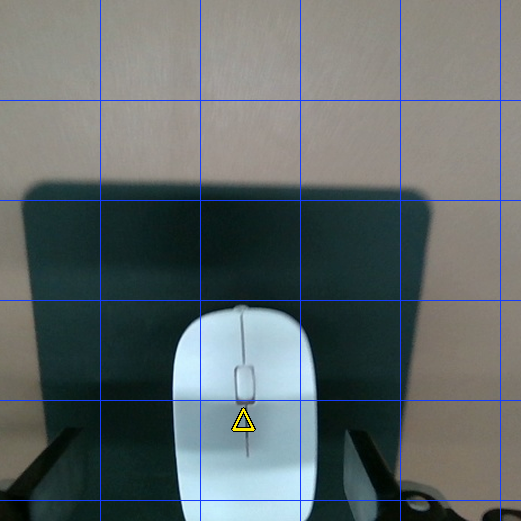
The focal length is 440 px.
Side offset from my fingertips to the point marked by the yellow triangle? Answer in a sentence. To be in line with the point marked by the yellow triangle, the fingertips should slide 10mm right.
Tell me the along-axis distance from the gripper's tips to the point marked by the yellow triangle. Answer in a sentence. The axial distance from the jaws to the point marked by the yellow triangle is 27mm.
